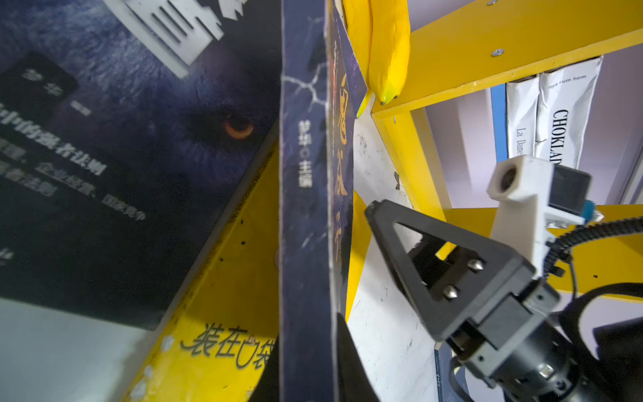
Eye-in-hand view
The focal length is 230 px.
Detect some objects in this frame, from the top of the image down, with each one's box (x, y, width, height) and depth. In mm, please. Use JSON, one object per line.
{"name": "yellow banana", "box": [369, 0, 41, 104], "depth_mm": 212}
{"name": "yellow shelf", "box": [373, 0, 270, 119], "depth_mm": 269}
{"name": "white book", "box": [535, 56, 67, 113], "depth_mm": 216}
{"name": "white book", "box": [506, 76, 34, 82], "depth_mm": 229}
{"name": "yellow book", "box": [124, 147, 155, 255], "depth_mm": 121}

